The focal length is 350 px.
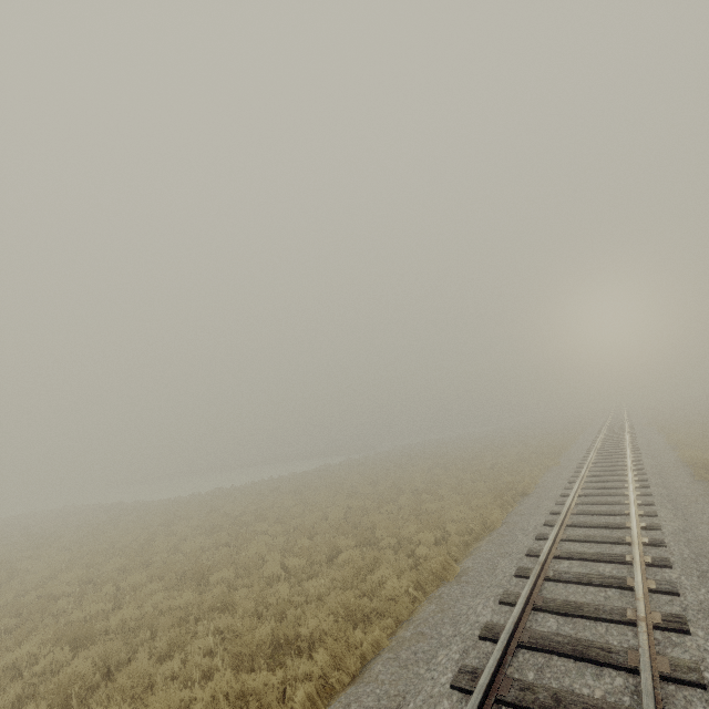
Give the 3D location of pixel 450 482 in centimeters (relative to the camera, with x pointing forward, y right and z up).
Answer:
(1967, 532, -710)

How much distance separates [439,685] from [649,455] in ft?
59.6

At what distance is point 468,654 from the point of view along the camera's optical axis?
16.3 feet

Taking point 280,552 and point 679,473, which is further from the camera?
point 679,473

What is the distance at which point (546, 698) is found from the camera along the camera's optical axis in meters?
3.97

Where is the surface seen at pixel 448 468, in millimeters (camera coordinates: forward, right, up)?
(24828, 6556, -7953)

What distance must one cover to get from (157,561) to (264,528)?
396cm

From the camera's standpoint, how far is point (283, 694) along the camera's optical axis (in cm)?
546

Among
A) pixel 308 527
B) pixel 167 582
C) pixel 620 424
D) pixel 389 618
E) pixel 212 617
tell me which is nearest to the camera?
pixel 389 618

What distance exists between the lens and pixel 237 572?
11.1 meters

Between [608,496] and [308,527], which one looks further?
[308,527]

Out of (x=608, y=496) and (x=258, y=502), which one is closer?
(x=608, y=496)

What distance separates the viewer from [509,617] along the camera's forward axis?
18.6 ft

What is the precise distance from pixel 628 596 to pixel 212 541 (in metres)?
13.6

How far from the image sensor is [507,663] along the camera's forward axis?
4.58 metres

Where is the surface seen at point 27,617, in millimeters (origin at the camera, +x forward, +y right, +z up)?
(9398, -8679, -6975)

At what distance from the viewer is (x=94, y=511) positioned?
3042cm

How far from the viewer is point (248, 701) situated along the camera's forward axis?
207 inches

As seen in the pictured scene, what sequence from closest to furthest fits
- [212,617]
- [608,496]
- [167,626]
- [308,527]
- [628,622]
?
[628,622], [167,626], [212,617], [608,496], [308,527]

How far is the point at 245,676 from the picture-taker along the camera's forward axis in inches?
211

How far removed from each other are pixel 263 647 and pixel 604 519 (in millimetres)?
8856
